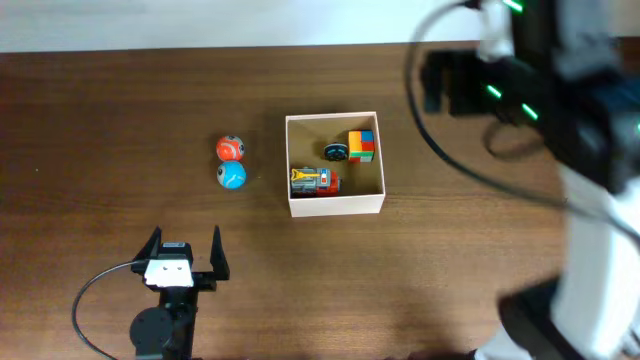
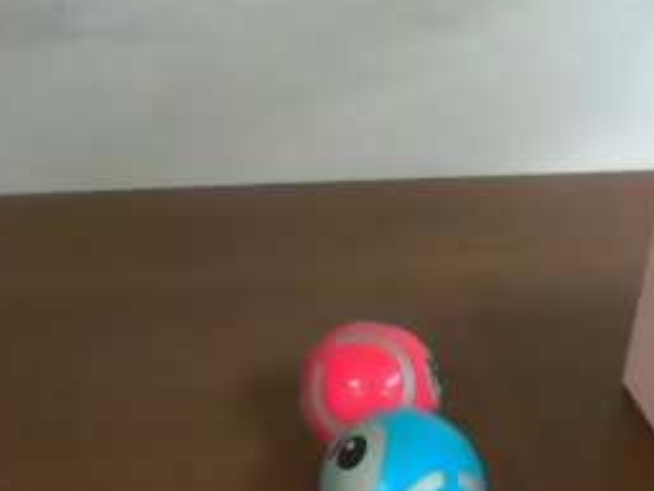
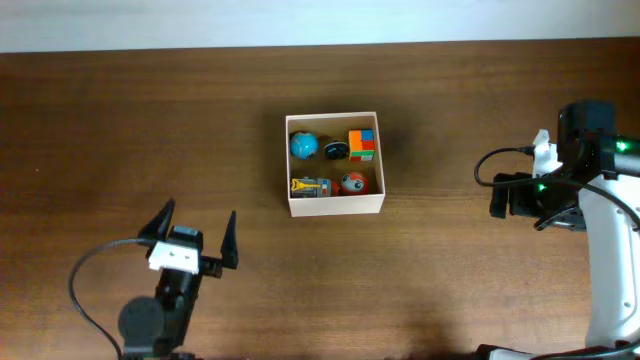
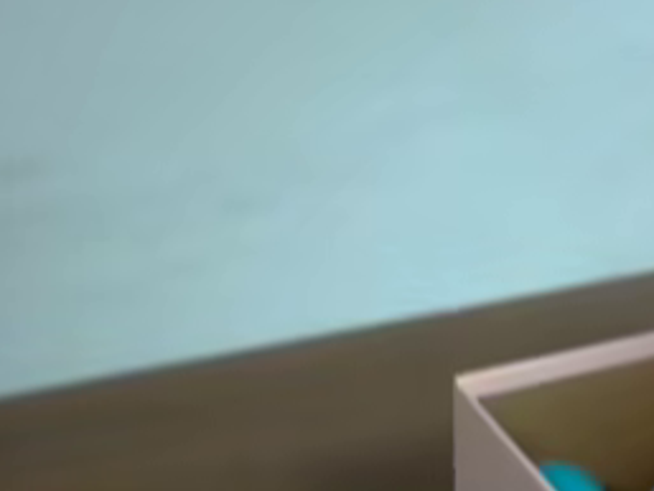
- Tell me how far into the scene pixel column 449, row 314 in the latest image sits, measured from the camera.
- 679 mm.
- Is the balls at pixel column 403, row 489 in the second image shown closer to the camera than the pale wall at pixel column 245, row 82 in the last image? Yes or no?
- Yes.
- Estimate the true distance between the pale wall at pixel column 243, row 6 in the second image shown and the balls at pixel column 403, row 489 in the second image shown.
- 397 mm.
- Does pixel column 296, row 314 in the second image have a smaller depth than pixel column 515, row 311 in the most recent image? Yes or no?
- Yes.
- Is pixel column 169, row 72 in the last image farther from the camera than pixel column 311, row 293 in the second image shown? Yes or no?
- Yes.
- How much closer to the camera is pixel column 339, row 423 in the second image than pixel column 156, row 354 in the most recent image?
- 307 mm.
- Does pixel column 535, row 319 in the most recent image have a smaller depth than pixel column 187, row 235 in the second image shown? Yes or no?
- No.
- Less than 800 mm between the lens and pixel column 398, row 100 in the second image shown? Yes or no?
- Yes.
